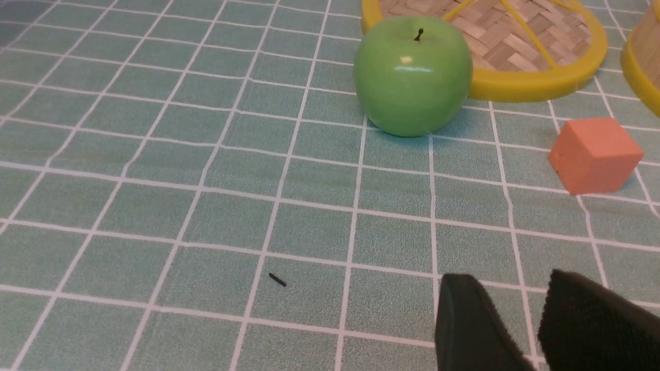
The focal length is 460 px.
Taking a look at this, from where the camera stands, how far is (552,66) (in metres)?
0.369

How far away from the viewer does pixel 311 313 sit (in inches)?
9.15

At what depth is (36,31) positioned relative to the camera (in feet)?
1.251

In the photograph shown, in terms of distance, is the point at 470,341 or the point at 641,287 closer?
the point at 470,341

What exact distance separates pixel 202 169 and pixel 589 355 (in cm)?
24.2

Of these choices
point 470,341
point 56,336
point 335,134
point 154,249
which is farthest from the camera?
point 335,134

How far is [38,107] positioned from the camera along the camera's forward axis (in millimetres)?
319

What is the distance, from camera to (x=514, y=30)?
0.383m

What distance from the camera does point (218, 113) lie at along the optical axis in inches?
12.97

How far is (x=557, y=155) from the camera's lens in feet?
1.028

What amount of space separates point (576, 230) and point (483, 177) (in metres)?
0.063

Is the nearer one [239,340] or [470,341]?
[470,341]

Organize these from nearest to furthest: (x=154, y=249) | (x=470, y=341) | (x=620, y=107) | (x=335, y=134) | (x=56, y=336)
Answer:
(x=470, y=341) < (x=56, y=336) < (x=154, y=249) < (x=335, y=134) < (x=620, y=107)

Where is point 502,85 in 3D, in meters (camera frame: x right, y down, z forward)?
(0.129, -0.080, 0.355)

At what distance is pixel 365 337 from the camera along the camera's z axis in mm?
227

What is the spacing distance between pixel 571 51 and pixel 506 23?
5.8 cm

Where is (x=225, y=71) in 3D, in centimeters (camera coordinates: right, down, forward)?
(-8.4, -9.4, 36.4)

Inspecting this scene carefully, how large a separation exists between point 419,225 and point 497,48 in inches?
7.20

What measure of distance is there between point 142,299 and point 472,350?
0.622 ft

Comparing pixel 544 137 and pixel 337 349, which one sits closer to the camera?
pixel 337 349

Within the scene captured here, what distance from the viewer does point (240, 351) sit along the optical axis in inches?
8.55

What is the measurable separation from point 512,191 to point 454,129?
0.214ft

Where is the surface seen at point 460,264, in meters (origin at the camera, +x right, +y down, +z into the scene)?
(0.071, 0.041, 0.260)
